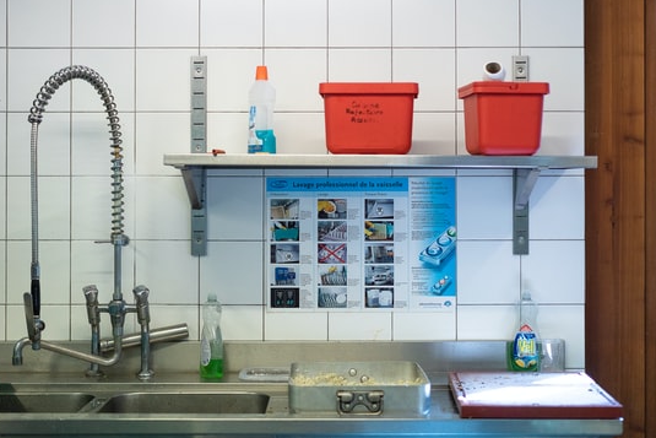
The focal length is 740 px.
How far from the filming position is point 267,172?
2213mm

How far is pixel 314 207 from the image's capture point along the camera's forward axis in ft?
7.23

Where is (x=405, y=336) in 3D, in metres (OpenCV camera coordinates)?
(0.23, 0.35, 2.20)

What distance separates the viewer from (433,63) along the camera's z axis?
86.5 inches

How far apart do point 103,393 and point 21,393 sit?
0.23 metres

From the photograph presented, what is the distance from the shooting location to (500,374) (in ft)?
6.57

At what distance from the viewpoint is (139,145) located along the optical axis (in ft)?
7.25

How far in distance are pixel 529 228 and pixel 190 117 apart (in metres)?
1.06

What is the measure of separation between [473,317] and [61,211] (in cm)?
126

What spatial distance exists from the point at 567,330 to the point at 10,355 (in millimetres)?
1639

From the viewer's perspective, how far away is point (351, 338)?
221cm

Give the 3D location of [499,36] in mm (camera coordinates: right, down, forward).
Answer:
(509, -541, 2191)

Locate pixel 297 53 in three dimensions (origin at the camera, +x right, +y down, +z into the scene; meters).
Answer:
(-0.09, -0.49, 2.20)

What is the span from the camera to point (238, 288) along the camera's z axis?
2.21 meters

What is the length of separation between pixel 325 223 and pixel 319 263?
118 mm

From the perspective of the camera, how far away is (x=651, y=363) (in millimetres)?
2164

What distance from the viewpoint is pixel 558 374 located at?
6.49ft

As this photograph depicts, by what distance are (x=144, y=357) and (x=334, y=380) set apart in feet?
1.85
